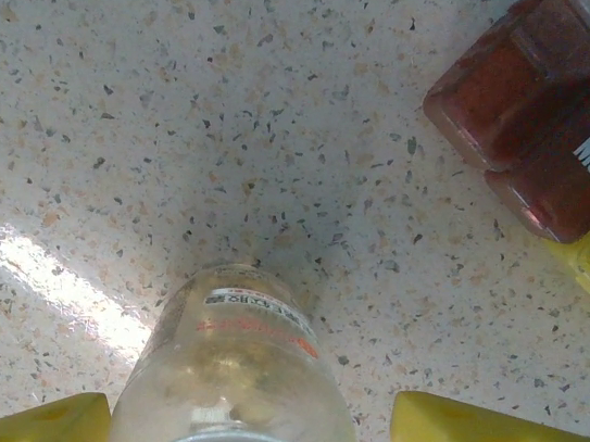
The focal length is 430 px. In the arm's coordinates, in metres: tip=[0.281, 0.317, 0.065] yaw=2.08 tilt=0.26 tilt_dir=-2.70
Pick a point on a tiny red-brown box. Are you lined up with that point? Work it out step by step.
Tiny red-brown box: pixel (525, 110)
Going straight down, the gripper lands at: (246, 326)
Offset right in the image ≈ 0.073 m
Offset up in the image ≈ 0.067 m
Image right, in the arm's axes = (cos(yaw), sin(yaw)) = (cos(2.08), sin(2.08)) = (-0.487, 0.873)
Image up, in the arm's axes = (-sin(yaw), cos(yaw)) = (-0.873, -0.487)
Move = offset right * image right + offset up * image up = 0.073 * (-0.487, 0.873) + 0.067 * (-0.873, -0.487) = (-0.094, 0.031) m
Goal = tip + move = (0.281, 0.317) + (-0.094, 0.031) = (0.187, 0.348) m
Length of the move = sqrt((-0.094)^2 + 0.031^2) = 0.099 m
Lined up (within 0.02 m)? 0.099 >= 0.02, so no
